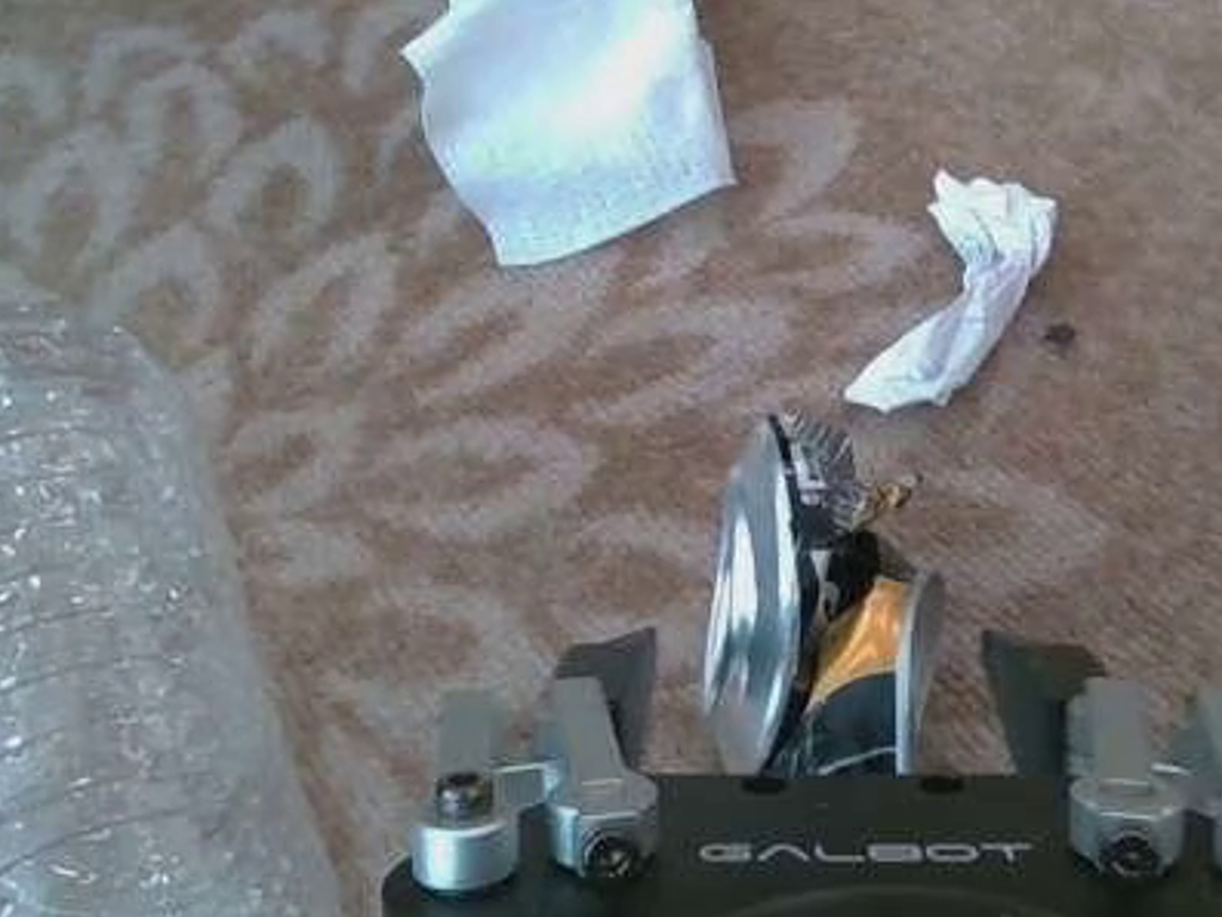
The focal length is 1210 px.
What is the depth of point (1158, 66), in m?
0.375
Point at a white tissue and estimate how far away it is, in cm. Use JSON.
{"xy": [570, 84], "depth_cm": 33.1}
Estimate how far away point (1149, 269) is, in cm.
32.2
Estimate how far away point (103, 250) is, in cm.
33.9
